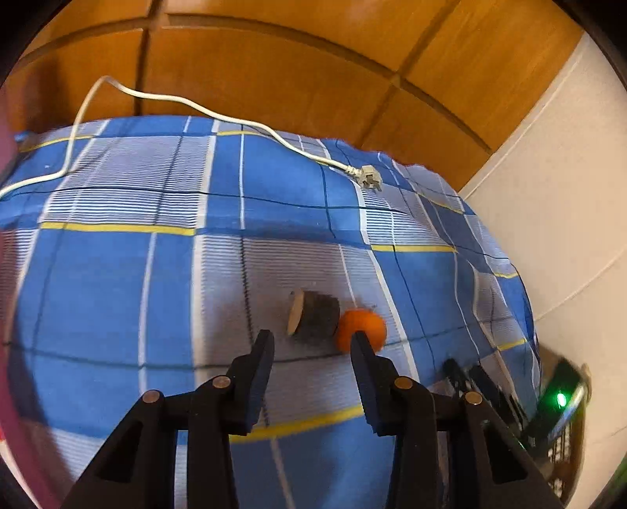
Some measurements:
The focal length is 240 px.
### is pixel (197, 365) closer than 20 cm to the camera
Yes.

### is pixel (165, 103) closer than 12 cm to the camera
No.

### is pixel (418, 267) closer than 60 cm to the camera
Yes.

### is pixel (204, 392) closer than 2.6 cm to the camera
No.

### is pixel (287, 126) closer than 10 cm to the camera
No.

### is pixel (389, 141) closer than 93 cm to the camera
Yes.

